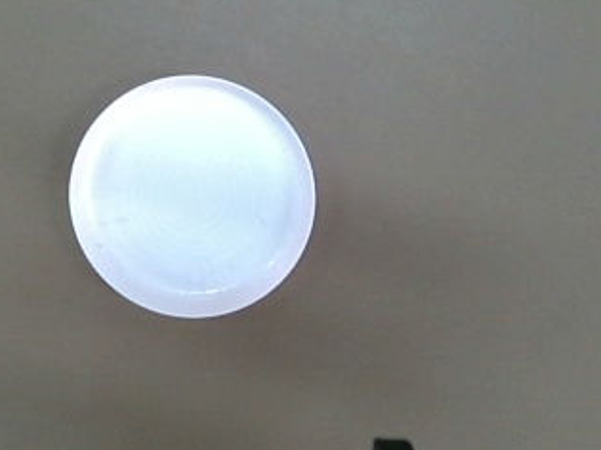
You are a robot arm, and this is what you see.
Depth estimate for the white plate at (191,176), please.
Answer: 561 millimeters
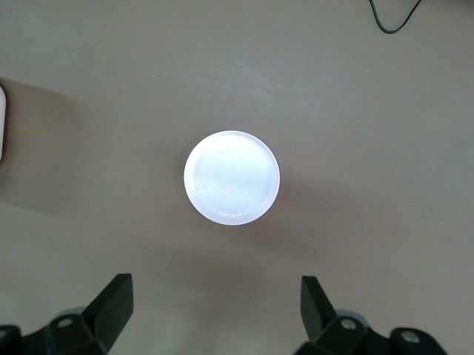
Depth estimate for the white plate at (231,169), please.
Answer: 559 millimeters
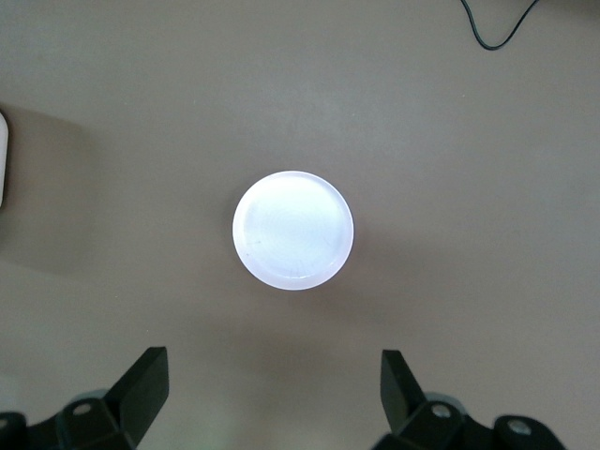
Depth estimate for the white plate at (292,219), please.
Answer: 561 millimeters
